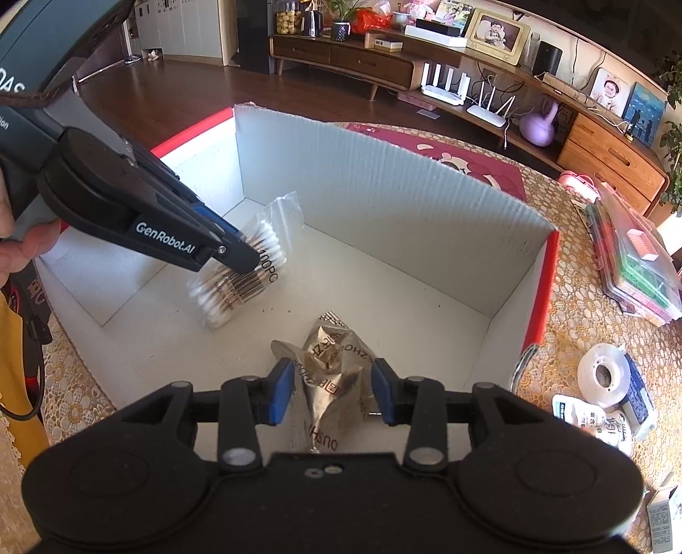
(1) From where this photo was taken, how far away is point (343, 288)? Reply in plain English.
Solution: It's roughly 0.260 metres from the lens.
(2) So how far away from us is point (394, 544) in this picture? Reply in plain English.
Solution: It's 0.036 metres away.
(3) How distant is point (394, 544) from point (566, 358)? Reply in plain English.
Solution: roughly 0.279 metres
